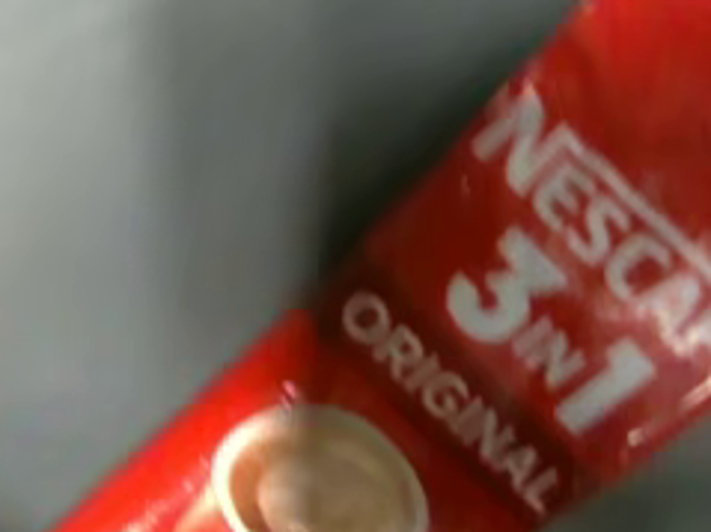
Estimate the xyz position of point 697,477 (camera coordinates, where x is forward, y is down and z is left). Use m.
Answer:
(0.092, 0.018, -0.029)

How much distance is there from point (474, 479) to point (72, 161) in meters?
0.04

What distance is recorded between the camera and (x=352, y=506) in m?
0.09

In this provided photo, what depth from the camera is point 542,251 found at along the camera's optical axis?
7.8cm

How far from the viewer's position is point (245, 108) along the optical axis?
7.9cm

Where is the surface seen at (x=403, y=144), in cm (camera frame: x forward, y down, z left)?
(8.1, -1.0, -0.3)

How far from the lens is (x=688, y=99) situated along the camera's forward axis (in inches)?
2.96

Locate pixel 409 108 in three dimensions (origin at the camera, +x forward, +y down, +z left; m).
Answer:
(0.080, -0.012, -0.004)

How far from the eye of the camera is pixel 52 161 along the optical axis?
80 millimetres

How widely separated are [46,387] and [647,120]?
0.178 ft

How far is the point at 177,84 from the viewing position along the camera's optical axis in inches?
3.06

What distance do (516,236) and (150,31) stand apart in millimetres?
33

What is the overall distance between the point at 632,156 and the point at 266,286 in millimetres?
30

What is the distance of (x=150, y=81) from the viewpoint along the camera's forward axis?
77mm

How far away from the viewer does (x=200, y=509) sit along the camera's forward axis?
8.5 centimetres

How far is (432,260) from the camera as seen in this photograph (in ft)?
0.26

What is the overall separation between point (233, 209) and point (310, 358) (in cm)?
1.4
